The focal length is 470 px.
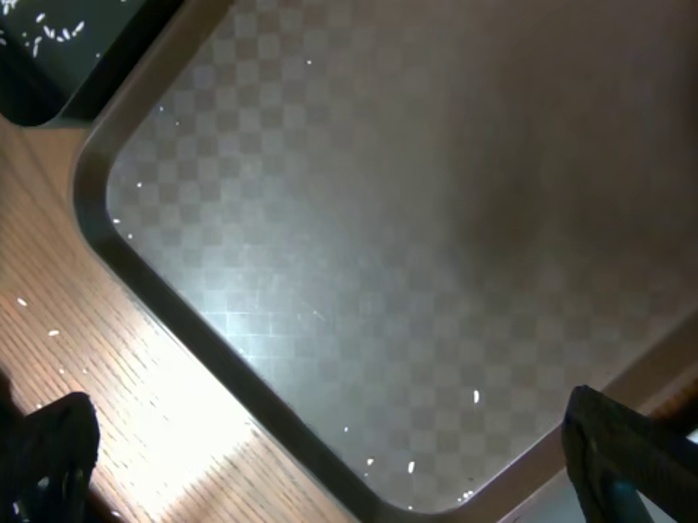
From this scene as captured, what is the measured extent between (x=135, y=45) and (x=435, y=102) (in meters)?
0.157

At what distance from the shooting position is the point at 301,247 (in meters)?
0.253

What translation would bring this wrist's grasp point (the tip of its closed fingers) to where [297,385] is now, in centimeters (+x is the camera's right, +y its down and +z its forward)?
(-2.3, 3.4, 16.5)

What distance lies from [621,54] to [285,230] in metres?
0.181

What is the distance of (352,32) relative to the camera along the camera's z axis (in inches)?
9.41

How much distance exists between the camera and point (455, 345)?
0.246 m

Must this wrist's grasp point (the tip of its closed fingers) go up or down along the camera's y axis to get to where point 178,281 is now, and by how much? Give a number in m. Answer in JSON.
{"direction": "up", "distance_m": 0.023}

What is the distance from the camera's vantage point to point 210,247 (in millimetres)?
259

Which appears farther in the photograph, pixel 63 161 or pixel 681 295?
pixel 63 161

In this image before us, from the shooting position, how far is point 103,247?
259mm

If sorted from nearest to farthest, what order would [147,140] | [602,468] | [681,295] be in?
1. [602,468]
2. [681,295]
3. [147,140]

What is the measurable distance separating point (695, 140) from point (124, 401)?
0.332 m

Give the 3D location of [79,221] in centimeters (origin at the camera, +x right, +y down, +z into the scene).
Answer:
(-15.2, -2.2, 25.5)

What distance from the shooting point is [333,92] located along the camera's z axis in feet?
0.797

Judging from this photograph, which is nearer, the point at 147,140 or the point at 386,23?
the point at 386,23

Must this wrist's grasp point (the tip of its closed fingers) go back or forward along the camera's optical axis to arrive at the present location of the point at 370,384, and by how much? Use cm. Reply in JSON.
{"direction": "forward", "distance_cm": 16.0}

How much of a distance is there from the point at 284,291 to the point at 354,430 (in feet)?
0.279

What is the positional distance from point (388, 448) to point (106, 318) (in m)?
0.181

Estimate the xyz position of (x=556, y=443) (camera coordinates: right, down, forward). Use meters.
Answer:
(0.103, 0.091, 0.241)

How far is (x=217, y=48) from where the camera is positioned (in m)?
0.249

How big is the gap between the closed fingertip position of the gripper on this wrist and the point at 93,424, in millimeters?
49

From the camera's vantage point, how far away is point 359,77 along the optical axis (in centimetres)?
24.1

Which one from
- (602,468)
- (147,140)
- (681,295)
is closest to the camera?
(602,468)

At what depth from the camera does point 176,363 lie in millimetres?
272

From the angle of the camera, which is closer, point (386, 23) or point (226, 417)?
point (386, 23)

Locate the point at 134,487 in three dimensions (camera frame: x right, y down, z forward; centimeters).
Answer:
(-13.3, 14.0, 28.4)

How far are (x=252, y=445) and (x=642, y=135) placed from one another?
257mm
